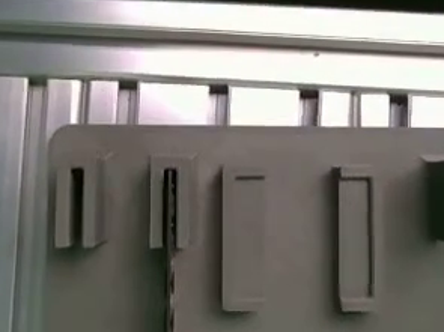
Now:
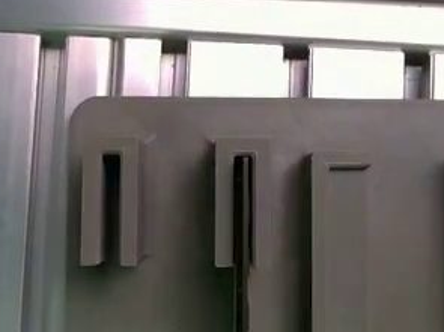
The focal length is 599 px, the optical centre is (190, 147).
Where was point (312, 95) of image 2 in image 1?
[229, 122]
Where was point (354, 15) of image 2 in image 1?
[261, 63]
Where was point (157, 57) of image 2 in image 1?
[115, 94]
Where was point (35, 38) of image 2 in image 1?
[24, 79]
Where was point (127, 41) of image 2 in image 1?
[93, 82]
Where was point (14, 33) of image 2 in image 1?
[9, 77]
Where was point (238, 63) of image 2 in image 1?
[174, 99]
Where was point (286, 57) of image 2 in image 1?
[213, 92]
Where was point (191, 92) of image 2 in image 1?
[139, 121]
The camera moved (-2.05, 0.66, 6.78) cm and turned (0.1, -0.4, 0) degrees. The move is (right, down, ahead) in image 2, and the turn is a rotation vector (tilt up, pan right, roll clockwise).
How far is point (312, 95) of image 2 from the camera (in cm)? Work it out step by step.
In image 1: (229, 122)
Lens distortion: small
With the camera's turn undone = (229, 122) rotated by (-0.1, 0.4, 0) degrees = (233, 123)
Disparity in x = 233 - 312 = -79 px
Pixels from centre = 233 - 190 = 43 px
Depth = (focal length * move right - pixels from centre * move ahead) / disparity = (599 * (-2.05) - 43 * 6.78) / (-79) = (-1227.95 - 291.54) / (-79) = -1519.49 / (-79) = 19.2 cm
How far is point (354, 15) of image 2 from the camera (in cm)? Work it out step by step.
In image 1: (261, 63)
Lens distortion: small
With the camera's turn undone = (261, 63) rotated by (-0.1, 0.4, 0) degrees = (265, 64)
Disparity in x = 265 - 354 = -89 px
Pixels from centre = 265 - 190 = 75 px
Depth = (focal length * move right - pixels from centre * move ahead) / disparity = (599 * (-2.05) - 75 * 6.78) / (-89) = (-1227.95 - 508.5) / (-89) = -1736.45 / (-89) = 19.5 cm
